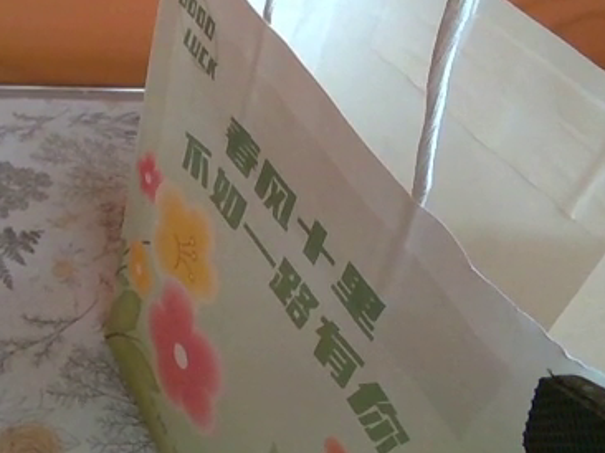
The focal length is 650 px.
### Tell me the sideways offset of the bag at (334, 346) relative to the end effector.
right by 3.5 centimeters

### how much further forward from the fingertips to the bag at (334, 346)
8.2 centimeters

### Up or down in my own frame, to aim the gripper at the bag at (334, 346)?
down

